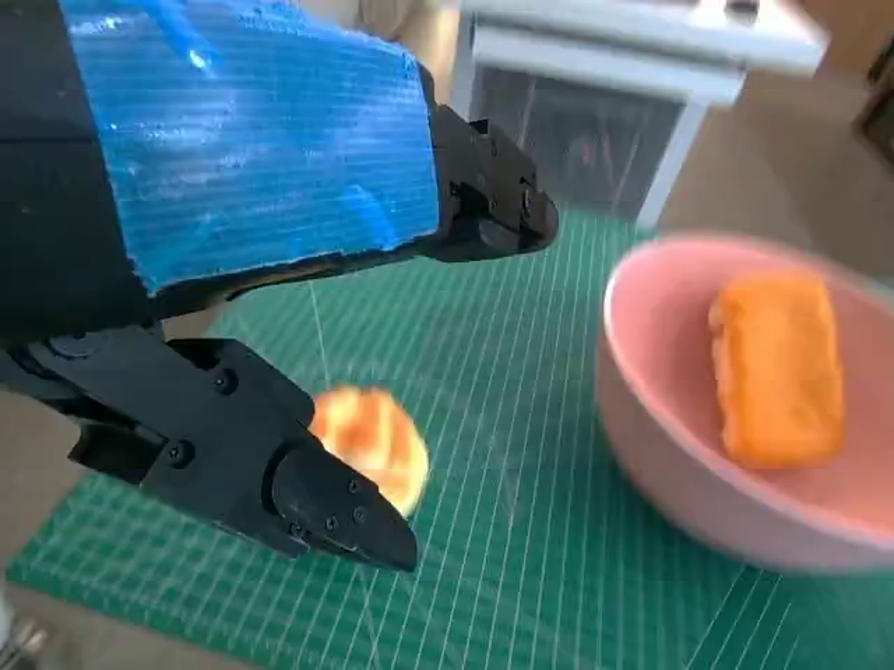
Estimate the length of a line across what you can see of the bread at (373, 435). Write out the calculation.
True size ≈ 6.8 cm
Edge pixels: (324, 393), (425, 479)
Size in the image = √((425 − 324)² + (479 − 393)²) = 133 px
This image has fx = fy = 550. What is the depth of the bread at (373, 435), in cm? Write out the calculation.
Depth = focal length × true size ÷ size in the image = 550 × 6.8 ÷ 133 = 28.1 cm
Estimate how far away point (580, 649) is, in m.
0.242
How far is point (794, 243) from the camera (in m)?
1.870
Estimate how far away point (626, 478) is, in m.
0.311
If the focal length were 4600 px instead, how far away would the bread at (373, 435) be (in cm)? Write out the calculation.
Depth = focal length × true size ÷ size in the image = 4600 × 6.8 ÷ 133 = 235.2 cm
